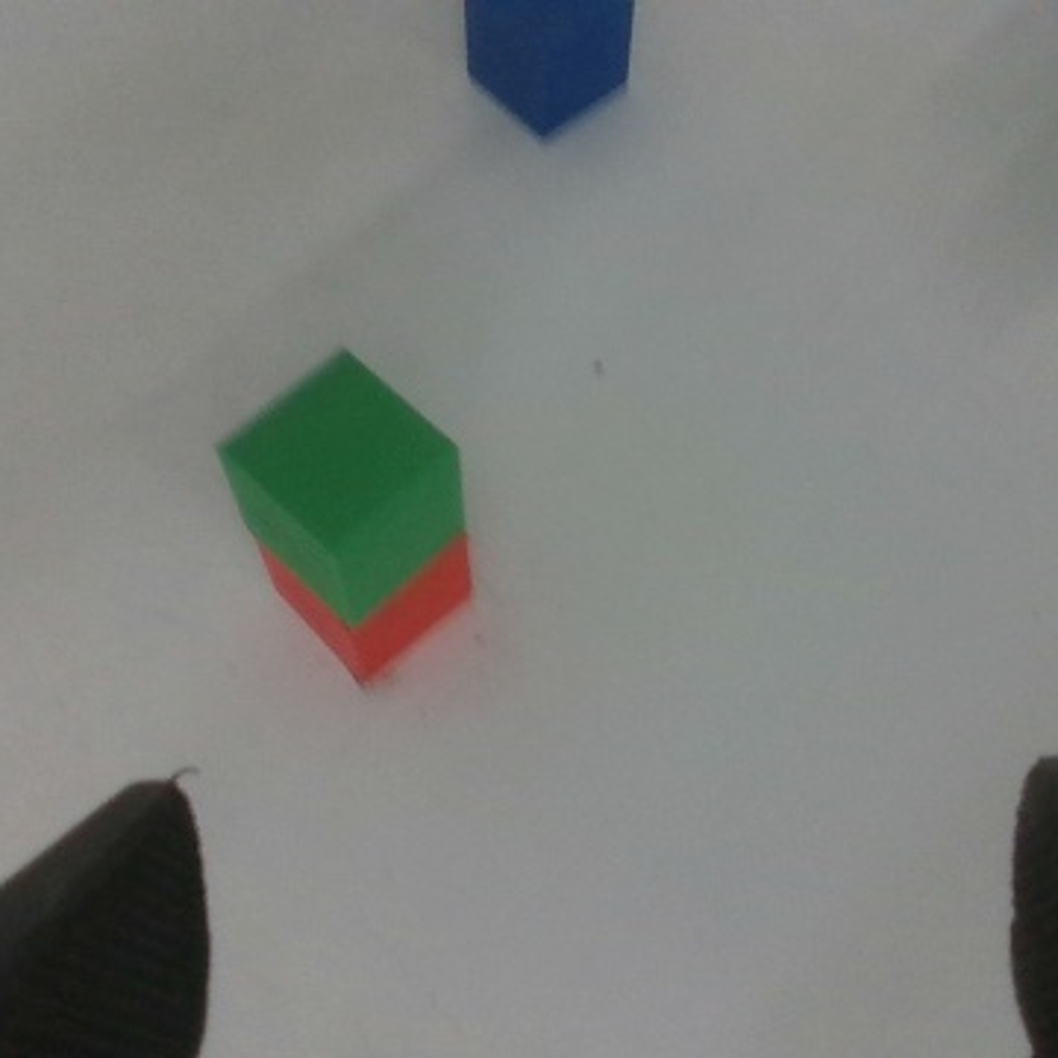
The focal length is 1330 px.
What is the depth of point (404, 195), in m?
0.553
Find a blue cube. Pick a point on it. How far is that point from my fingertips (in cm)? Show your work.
Where the fingertips would meet: at (616, 855), depth ≈ 11.9 cm
Blue cube: at (551, 45), depth ≈ 52.6 cm
Ahead = object depth − fingertip depth = 52.6 − 11.9 = 40.7 cm
Right of the fingertips ≈ -1.3 cm
Down from the fingertips ≈ -22.2 cm
Straight-line distance = √(ahead² + right² + down²) = √(40.7² + (-1.3)² + (-22.2)²) = 46.4 cm
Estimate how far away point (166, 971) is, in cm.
10.8
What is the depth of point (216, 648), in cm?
46.0
